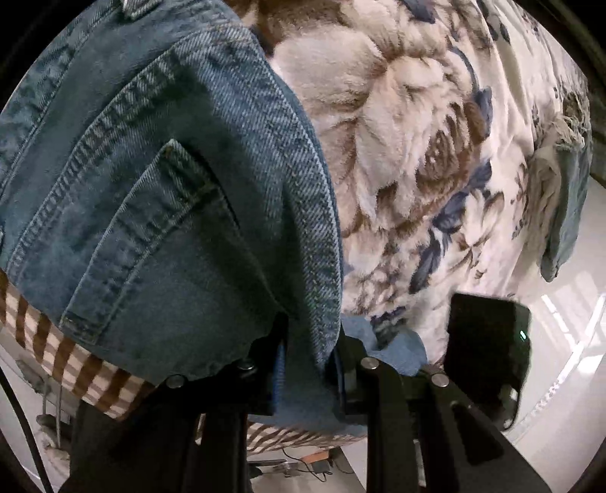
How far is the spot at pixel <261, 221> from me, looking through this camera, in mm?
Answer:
The camera is separated from the spot at pixel <261, 221> by 90 millimetres.
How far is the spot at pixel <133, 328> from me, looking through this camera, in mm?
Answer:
The camera is separated from the spot at pixel <133, 328> by 110 millimetres.
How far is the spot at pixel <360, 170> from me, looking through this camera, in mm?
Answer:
The camera is separated from the spot at pixel <360, 170> by 119 millimetres.
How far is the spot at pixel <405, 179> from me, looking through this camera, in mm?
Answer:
The camera is separated from the spot at pixel <405, 179> by 129 millimetres.
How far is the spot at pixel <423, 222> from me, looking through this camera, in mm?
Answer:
The camera is separated from the spot at pixel <423, 222> by 151 millimetres.
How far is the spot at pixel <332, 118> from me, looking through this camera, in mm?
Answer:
The camera is separated from the spot at pixel <332, 118> by 99 millimetres.
